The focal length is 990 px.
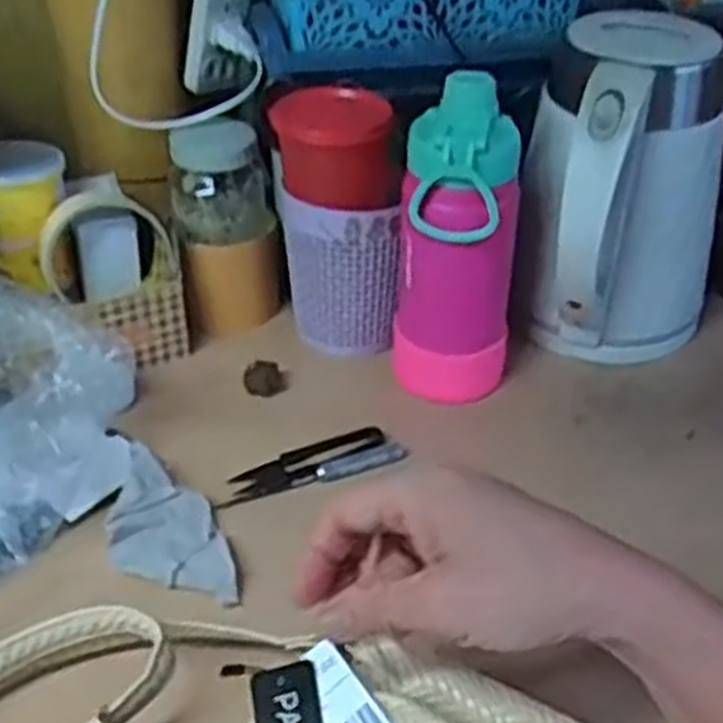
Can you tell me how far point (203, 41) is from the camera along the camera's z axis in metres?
0.71

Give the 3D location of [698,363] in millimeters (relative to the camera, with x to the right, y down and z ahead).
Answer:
(232, 1, 667)

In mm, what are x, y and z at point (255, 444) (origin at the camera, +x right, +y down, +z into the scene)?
(-74, 58, 696)

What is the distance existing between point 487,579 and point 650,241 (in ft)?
1.27

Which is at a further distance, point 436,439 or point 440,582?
point 436,439

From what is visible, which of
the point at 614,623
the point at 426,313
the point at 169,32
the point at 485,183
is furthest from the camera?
the point at 169,32

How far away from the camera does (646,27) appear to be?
645 millimetres

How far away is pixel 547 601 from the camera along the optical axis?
1.117ft

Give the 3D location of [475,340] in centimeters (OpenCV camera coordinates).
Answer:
(7.6, -1.4, 65.5)

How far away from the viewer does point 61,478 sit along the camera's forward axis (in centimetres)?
56.8

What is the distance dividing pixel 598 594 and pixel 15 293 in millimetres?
404

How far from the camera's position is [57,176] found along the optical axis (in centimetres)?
69.0

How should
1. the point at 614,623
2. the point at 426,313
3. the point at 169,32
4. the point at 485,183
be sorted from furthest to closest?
the point at 169,32 > the point at 426,313 > the point at 485,183 > the point at 614,623

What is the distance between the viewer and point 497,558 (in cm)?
34.5

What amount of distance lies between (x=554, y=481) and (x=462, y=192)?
0.678 feet

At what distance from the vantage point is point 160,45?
28.43 inches

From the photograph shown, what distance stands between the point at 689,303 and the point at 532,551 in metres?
0.44

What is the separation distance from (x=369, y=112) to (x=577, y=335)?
215 mm

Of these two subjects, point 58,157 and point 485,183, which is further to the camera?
point 58,157

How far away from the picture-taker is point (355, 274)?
0.67 metres

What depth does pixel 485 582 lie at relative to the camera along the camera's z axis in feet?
1.14

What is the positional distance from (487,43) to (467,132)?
19.1cm

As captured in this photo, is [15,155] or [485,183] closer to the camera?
[485,183]
